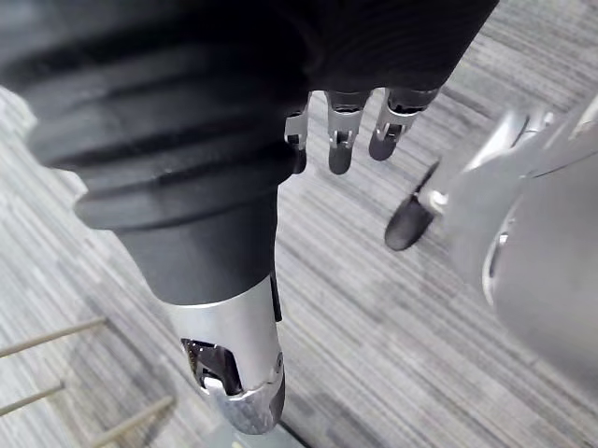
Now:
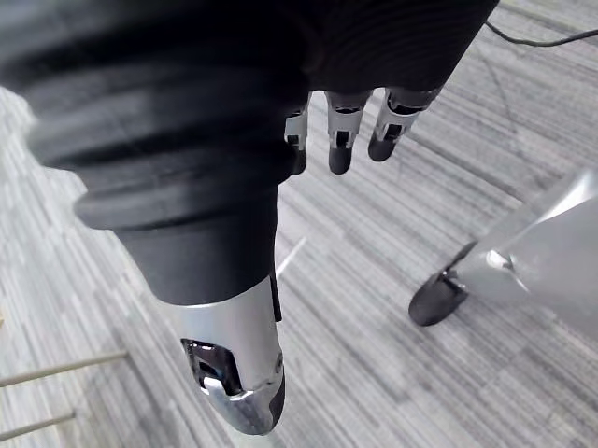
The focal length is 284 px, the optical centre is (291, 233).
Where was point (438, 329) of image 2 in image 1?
[411, 251]
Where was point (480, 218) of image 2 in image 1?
[448, 139]
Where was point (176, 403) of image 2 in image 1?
[167, 357]
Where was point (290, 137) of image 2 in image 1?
on the gripper
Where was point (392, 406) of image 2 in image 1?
[373, 326]
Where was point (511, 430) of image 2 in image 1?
[478, 332]
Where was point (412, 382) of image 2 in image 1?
[389, 303]
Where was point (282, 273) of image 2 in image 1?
hidden
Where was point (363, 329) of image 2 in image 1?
[342, 261]
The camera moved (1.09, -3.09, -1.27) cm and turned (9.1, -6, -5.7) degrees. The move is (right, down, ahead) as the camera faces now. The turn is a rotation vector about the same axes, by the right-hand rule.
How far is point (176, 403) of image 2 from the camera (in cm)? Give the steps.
Match in image 1: (167, 357)
Lens distortion: small
Corrected for the turn = (167, 357) rotated by (-9.1, 6, 5.7) degrees = (178, 396)
Disparity in y = 396 - 403 = -7 px, too small to triangulate
Depth by eye ≈ 82.1 cm
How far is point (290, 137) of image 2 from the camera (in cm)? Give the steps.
Match in image 1: it moves with the camera, so can't triangulate
Depth by eye ≈ 15.4 cm
